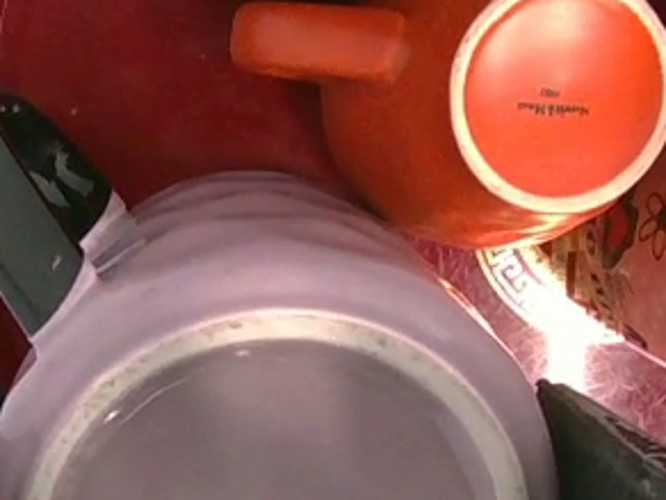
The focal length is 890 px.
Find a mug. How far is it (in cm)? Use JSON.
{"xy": [498, 78], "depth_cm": 13.9}
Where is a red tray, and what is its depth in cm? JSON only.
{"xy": [46, 3], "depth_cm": 18.4}
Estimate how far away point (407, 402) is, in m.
0.114
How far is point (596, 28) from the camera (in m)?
0.138
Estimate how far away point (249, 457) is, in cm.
11.4
